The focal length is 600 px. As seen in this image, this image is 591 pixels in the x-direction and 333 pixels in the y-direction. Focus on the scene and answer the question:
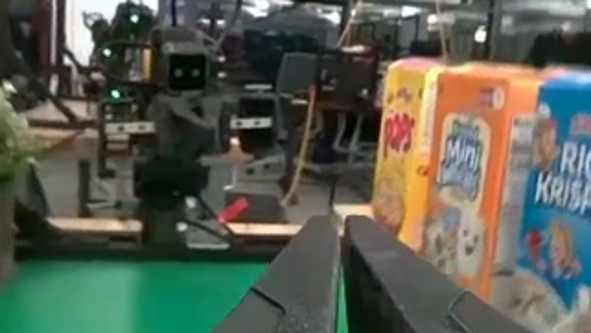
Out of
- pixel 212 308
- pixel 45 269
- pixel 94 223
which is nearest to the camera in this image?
pixel 212 308

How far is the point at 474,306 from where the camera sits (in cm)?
7.2

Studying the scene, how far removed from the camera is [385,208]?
42.2 cm

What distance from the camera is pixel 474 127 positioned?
28.4 cm

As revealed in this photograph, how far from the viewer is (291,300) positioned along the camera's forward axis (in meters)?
0.073

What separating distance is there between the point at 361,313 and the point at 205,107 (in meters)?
0.513

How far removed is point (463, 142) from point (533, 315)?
91 mm

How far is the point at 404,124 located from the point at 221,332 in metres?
0.346

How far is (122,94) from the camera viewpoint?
595mm

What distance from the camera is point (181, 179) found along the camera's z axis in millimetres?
716

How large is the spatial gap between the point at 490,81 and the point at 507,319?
217 millimetres

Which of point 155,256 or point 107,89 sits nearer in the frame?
point 107,89

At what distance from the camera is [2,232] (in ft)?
2.119

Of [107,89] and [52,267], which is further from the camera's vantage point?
[52,267]

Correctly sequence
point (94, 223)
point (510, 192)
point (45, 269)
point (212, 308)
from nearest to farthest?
point (510, 192) < point (212, 308) < point (45, 269) < point (94, 223)

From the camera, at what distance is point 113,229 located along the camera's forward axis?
2.458 feet

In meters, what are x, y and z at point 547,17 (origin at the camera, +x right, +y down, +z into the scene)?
(1.977, -1.171, 4.649)

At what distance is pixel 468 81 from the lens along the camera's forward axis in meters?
0.288

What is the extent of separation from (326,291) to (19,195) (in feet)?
2.432

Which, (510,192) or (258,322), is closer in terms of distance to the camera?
(258,322)

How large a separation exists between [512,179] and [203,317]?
0.394 meters

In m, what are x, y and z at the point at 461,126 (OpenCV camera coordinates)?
(0.082, -0.020, 0.298)

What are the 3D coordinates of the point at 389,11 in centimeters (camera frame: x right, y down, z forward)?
(70.4, -116.2, 445.7)
